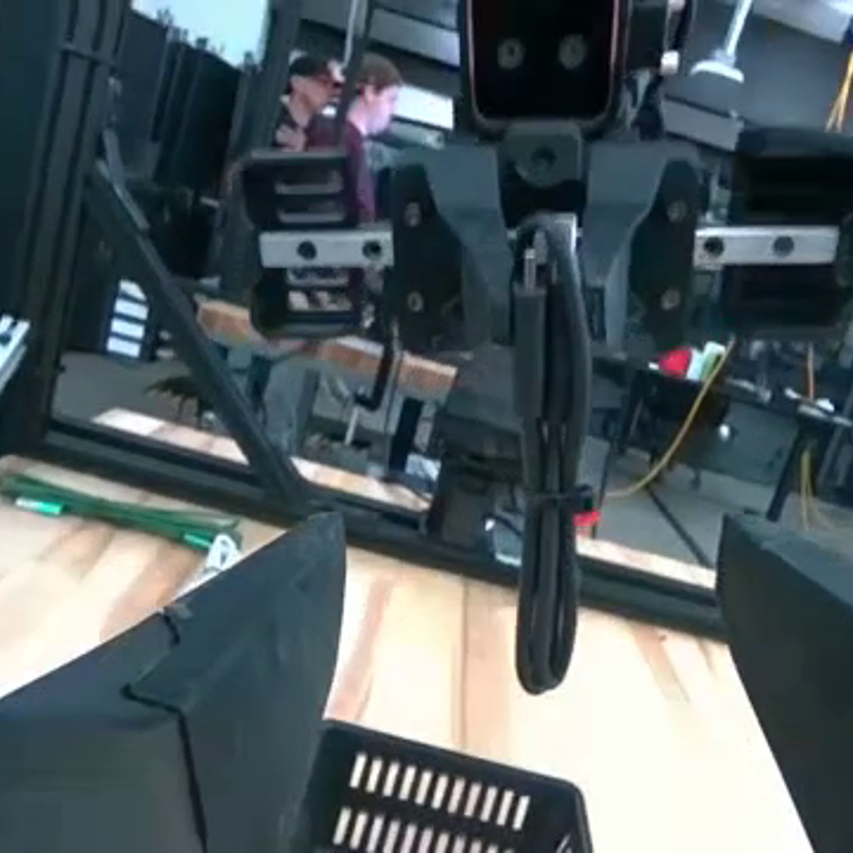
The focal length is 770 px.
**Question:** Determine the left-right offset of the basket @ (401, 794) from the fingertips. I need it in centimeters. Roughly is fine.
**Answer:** left by 4

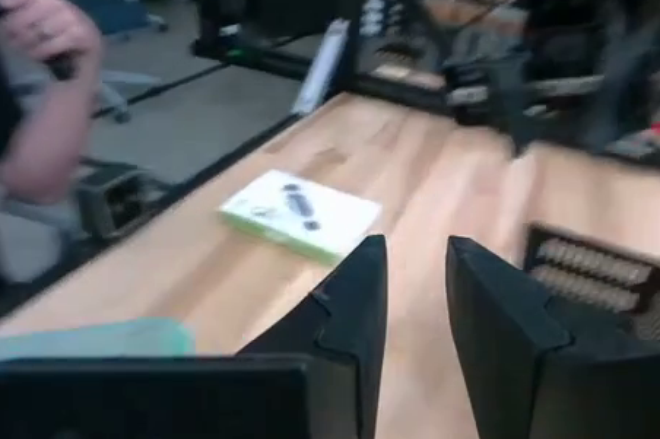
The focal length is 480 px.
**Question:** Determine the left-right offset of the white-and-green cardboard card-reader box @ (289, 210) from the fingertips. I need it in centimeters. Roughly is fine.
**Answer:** left by 9

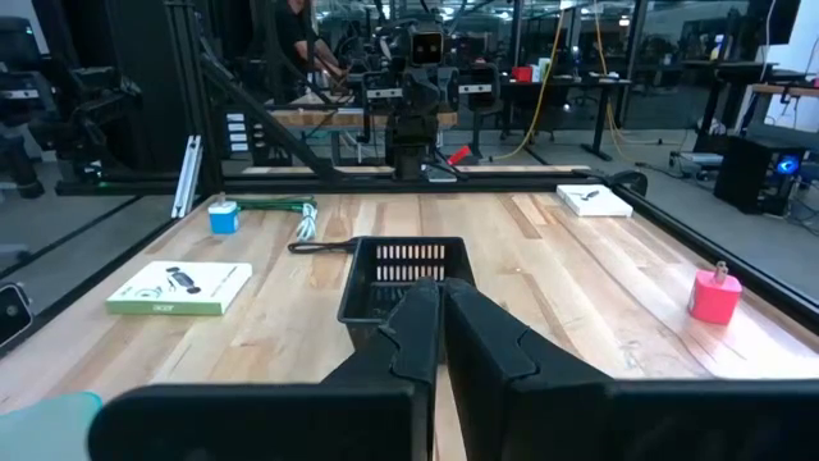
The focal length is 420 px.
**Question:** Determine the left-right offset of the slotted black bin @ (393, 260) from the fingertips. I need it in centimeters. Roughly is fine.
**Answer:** left by 3

